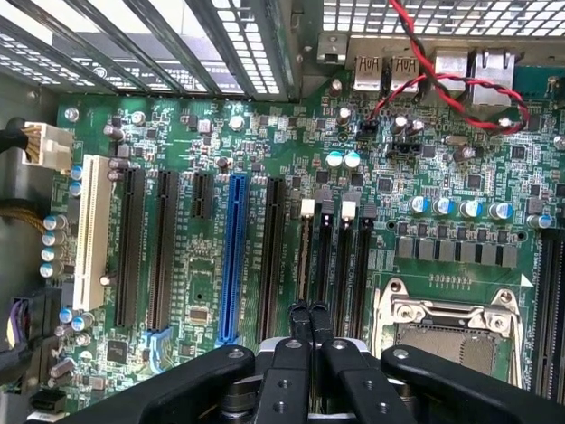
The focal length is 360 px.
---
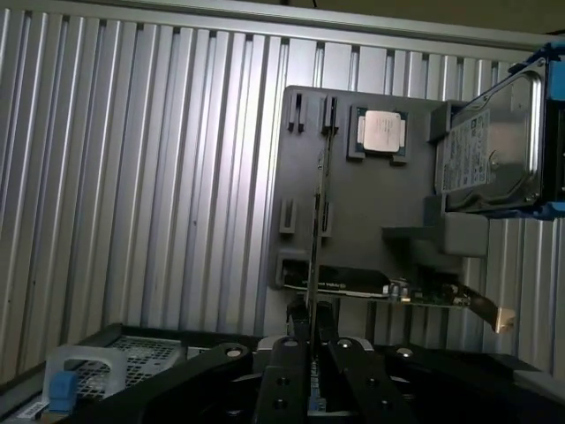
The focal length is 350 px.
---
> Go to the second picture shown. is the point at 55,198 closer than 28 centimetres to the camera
no
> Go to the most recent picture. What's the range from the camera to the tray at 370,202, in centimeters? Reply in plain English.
The tray at 370,202 lies at roughly 36.7 centimetres from the camera.
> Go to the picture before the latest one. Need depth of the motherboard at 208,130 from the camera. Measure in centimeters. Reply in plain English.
The camera depth at the motherboard at 208,130 is 19.9 centimetres.
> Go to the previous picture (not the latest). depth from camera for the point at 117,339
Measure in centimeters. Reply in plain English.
Along the camera's viewing axis, the point at 117,339 is 20.6 centimetres out.
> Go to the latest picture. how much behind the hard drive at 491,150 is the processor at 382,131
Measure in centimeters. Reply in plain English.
Relative to the hard drive at 491,150, the processor at 382,131 is further back by 8.8 centimetres.
